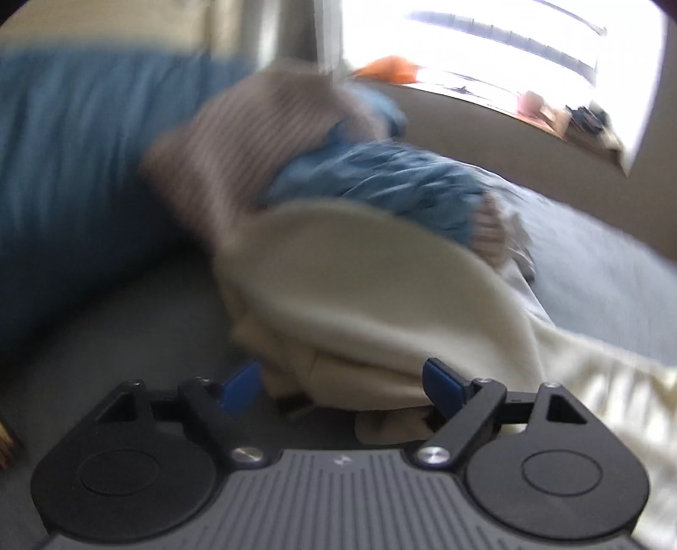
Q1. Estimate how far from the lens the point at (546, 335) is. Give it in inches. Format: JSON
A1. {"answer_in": 11.7}

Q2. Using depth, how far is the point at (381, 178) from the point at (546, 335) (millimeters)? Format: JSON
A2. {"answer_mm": 246}

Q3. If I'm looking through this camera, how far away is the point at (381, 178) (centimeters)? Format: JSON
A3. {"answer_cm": 27.3}

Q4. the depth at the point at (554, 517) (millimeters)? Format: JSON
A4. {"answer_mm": 36}

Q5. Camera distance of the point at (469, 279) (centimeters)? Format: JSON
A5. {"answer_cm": 26.2}

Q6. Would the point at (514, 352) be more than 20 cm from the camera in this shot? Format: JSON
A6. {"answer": true}

